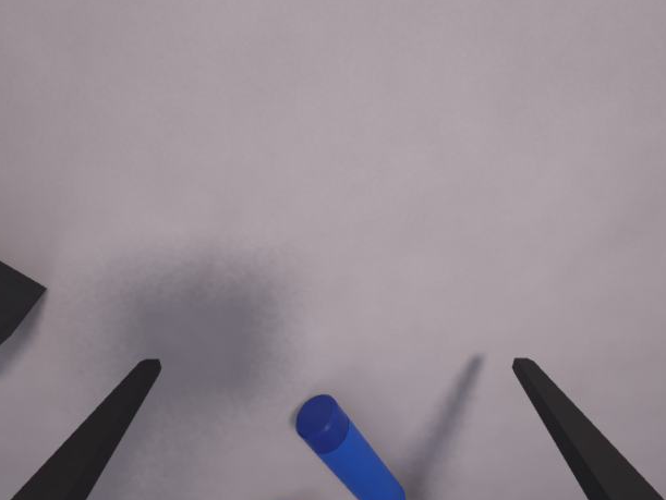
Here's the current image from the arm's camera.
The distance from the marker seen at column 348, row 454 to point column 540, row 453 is 3.5 inches.
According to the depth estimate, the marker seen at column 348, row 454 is 4.8 inches from the camera.
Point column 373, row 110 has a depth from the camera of 3.2 inches.
